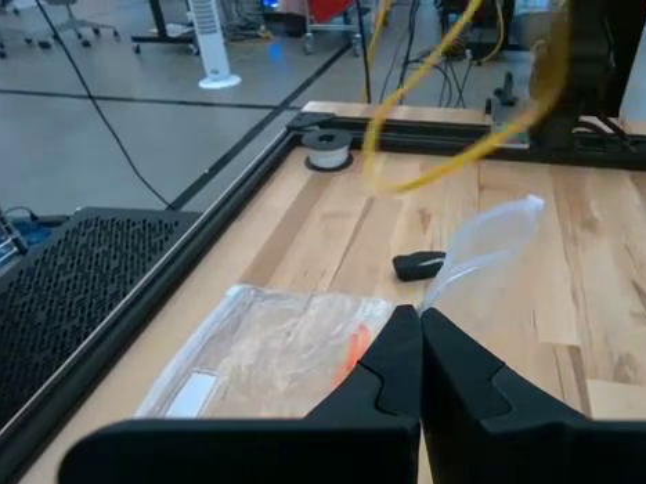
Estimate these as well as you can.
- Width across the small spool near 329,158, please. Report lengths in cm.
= 5.2
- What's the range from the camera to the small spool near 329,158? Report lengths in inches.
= 23.6
